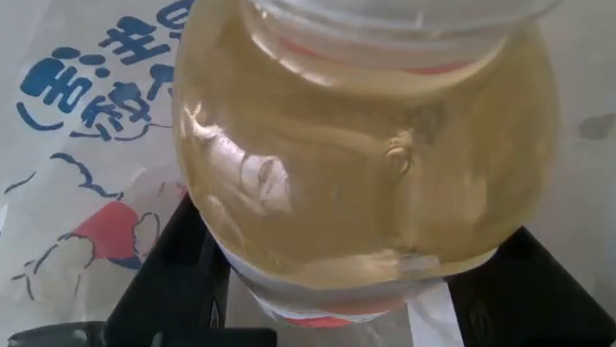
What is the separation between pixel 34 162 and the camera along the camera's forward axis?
15.5 centimetres

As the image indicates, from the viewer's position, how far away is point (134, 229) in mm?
225

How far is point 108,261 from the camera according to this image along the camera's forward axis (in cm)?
21.9

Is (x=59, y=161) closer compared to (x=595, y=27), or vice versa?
(x=59, y=161)

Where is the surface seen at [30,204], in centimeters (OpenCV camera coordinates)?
(-13.1, 1.5, 17.0)

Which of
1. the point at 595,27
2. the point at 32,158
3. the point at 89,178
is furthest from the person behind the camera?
the point at 595,27

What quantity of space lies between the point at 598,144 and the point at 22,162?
280 millimetres

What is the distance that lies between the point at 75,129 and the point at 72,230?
7.7cm

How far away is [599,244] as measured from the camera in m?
0.180

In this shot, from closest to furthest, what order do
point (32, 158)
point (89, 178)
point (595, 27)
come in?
point (32, 158), point (89, 178), point (595, 27)

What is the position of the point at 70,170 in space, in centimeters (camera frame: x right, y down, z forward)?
(-11.3, -0.1, 17.3)

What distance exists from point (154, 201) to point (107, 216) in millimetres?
30

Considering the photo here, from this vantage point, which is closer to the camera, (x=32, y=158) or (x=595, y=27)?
(x=32, y=158)

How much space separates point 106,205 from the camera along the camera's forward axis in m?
0.213

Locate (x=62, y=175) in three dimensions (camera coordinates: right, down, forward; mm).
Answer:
(-116, 1, 172)

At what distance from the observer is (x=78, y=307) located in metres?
0.205

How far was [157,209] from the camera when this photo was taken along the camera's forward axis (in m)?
0.225

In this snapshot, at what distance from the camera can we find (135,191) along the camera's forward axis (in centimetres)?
21.8

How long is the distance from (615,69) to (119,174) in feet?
0.943

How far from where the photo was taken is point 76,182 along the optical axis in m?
0.180

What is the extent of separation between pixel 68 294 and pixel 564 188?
274 millimetres
